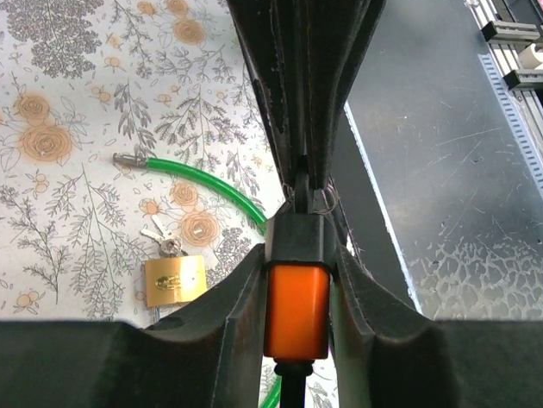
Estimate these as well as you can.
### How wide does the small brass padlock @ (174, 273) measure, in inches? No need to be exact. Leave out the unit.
2

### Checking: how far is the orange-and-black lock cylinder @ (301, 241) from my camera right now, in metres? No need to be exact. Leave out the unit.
0.11

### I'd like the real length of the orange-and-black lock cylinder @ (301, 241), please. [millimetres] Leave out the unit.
41

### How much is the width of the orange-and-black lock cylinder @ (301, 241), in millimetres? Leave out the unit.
17

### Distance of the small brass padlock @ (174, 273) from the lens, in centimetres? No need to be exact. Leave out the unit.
36

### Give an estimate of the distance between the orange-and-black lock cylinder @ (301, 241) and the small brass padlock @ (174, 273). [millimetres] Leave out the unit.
287

